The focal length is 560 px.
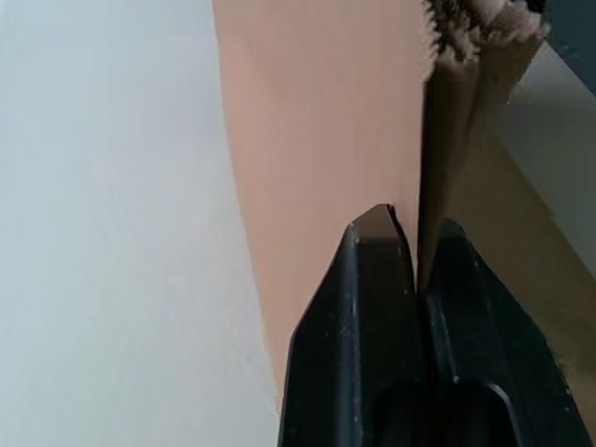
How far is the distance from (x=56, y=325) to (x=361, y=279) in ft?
0.623

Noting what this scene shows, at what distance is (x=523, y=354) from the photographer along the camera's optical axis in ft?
0.205

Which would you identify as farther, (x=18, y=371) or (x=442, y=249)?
(x=18, y=371)

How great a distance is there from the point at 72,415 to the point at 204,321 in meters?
0.054

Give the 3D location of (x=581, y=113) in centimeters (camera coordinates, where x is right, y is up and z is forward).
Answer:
(13.3, 5.2, 24.8)

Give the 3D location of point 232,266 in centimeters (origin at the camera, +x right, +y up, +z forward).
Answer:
(-2.6, -1.7, 22.9)

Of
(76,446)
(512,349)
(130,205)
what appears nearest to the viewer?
(512,349)

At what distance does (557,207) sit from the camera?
8.54 inches

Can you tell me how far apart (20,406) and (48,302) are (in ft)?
0.137

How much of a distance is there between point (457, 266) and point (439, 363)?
0.014 meters

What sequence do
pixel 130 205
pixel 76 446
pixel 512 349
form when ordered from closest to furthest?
pixel 512 349, pixel 76 446, pixel 130 205

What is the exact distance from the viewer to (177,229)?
0.803 ft

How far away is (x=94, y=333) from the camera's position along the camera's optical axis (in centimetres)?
22.1

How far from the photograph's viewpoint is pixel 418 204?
7.0 cm

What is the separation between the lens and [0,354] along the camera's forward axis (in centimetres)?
22.3

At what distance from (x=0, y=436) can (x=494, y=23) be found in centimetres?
21.1

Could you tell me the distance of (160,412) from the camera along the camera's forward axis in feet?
0.648

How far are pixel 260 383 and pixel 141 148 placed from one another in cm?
14.0

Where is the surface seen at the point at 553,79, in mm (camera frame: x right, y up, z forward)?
(127, 72, 264)

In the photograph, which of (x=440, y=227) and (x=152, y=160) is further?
(x=152, y=160)

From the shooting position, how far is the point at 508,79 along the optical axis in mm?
64

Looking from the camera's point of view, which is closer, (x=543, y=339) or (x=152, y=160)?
(x=543, y=339)

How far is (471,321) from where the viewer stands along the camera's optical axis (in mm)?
65
